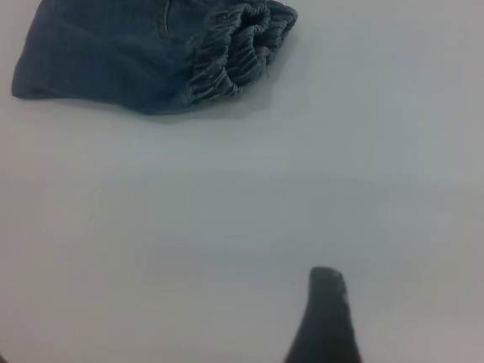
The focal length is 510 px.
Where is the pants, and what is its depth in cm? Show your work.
Pixel: (109, 42)
Edge pixels: (30, 28), (280, 47)
Apparent size = sqrt((280 - 30)^2 + (47 - 28)^2) = 251 px
Physical size: about 27.3 cm
Distance from the camera = focal length * physical size / apparent size = 510 * 27.3 / 251 = 55.5 cm
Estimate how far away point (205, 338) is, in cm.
39.8
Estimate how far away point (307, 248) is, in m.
0.44
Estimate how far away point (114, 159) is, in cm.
48.6
